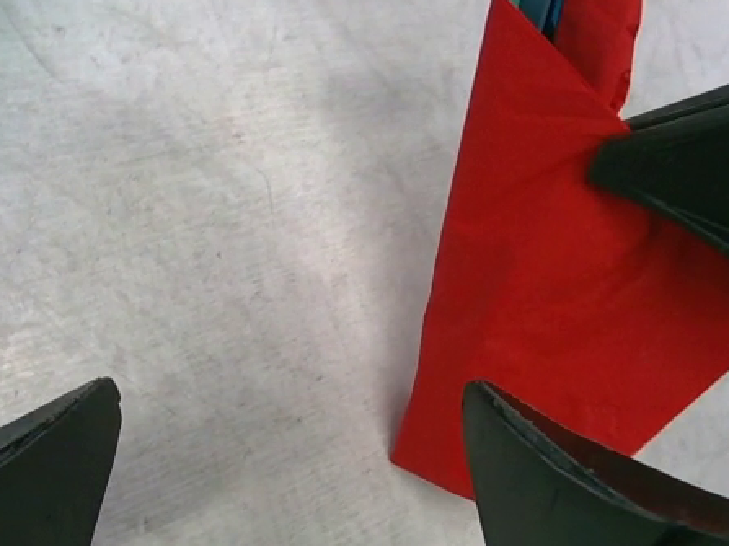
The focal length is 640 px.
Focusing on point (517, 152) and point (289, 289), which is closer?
point (517, 152)

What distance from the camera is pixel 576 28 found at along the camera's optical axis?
0.631ft

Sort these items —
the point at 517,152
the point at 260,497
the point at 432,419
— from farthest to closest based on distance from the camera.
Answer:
the point at 432,419 > the point at 260,497 > the point at 517,152

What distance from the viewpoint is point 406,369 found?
0.948ft

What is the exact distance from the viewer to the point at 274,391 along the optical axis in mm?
255

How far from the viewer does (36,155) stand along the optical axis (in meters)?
0.232

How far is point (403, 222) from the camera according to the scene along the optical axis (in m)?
0.308

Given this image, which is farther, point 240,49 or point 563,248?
point 240,49

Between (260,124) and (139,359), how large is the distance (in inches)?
4.55

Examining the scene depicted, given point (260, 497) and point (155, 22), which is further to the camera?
point (155, 22)

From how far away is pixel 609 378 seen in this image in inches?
9.15

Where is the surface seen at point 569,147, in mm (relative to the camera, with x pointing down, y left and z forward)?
(-38, -62, 203)

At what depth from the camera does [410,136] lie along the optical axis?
32.3cm

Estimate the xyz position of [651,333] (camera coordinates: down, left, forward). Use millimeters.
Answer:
(21, -97, 223)

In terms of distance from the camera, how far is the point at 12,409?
0.678 feet

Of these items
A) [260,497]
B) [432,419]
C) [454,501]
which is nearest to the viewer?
[260,497]

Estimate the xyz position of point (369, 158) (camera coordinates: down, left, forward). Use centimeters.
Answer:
(-5.3, -0.2, 30.7)

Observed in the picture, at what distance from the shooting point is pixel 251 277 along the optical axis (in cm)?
26.3

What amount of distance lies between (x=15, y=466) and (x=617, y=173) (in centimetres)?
17.4

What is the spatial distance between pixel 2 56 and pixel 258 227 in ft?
0.380

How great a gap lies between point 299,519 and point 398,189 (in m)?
0.157

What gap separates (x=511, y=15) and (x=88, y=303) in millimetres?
170

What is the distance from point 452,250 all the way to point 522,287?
0.090ft
